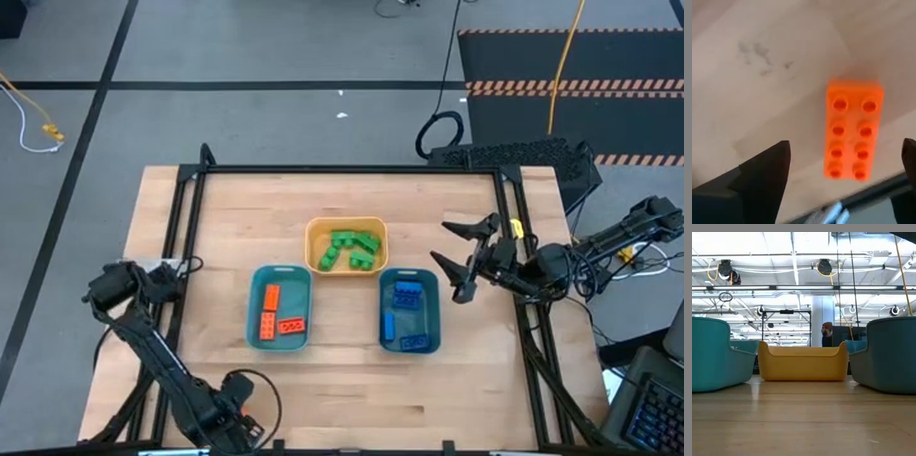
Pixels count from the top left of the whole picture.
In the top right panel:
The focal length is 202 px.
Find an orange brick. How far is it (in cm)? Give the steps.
Position in the image: (854, 137)
Endpoints: (827, 128), (877, 131)
Apparent size = √((877 − 827)² + (131 − 128)²) = 50 px
True size ≈ 3.5 cm
Depth = focal length × true size ÷ apparent size = 202 × 3.5 ÷ 50 = 14.1 cm
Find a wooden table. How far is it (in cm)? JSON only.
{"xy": [732, 81], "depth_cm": 14.8}
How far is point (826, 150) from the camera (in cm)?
14.6
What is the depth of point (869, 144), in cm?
14.2
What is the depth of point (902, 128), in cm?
16.1
